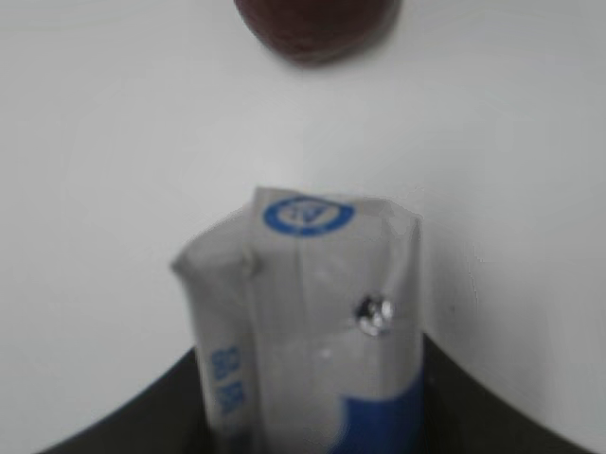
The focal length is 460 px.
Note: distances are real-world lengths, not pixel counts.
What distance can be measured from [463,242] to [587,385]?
0.306 feet

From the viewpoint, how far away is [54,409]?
0.254 meters

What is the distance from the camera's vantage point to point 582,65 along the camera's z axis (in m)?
0.246

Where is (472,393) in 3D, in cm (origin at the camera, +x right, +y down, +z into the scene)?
(2.7, 3.0, 7.7)

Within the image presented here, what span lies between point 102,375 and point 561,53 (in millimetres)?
299

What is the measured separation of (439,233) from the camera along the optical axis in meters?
0.247

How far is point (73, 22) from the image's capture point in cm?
26.6

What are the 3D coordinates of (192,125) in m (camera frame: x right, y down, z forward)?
(-0.063, -0.049, 0.259)

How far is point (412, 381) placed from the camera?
84 millimetres

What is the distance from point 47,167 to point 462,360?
0.813 feet

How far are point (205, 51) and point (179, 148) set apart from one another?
2.20 inches

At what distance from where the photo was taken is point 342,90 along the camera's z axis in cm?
25.4

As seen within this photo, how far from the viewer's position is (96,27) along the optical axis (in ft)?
0.869

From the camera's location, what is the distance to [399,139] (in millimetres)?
251

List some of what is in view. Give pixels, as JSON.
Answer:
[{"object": "milk", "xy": [307, 331]}]
